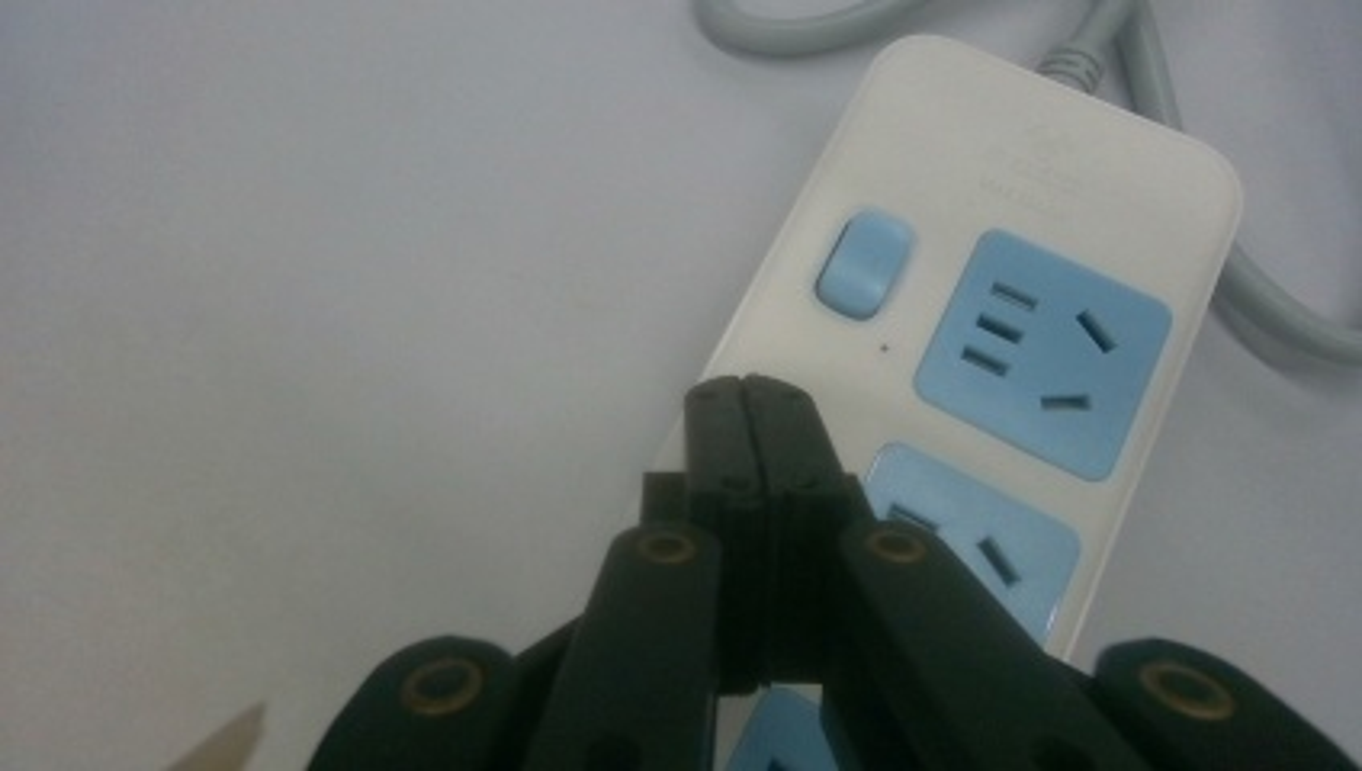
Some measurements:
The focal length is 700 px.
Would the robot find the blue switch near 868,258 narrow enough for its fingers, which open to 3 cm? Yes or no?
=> yes
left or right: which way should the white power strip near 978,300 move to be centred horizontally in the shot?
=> left
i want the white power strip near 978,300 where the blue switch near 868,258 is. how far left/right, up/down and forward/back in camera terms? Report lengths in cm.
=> left: 1.8 cm, up: 0.7 cm and forward: 0.2 cm
